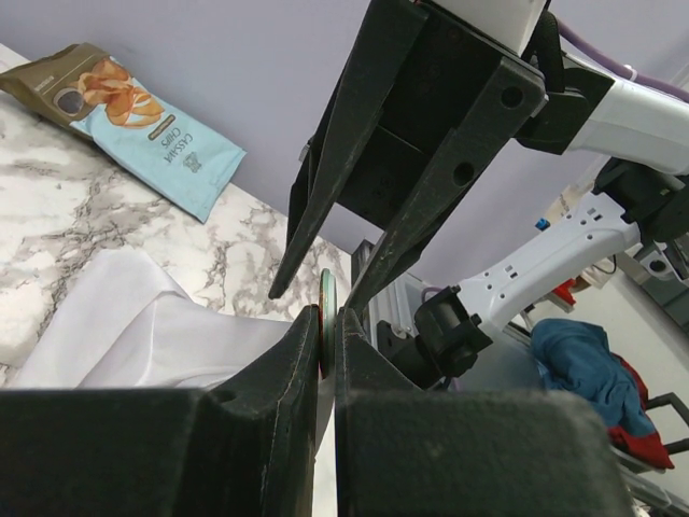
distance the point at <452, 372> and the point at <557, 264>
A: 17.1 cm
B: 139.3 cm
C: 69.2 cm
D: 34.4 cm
A
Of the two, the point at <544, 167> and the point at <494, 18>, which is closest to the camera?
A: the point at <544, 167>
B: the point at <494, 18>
B
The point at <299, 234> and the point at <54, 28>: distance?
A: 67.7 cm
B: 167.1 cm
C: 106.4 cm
A
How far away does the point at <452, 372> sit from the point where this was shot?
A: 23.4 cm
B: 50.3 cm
B
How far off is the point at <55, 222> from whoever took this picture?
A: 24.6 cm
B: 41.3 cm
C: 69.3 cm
B
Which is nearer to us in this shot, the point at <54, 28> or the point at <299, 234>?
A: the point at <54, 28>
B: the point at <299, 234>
B
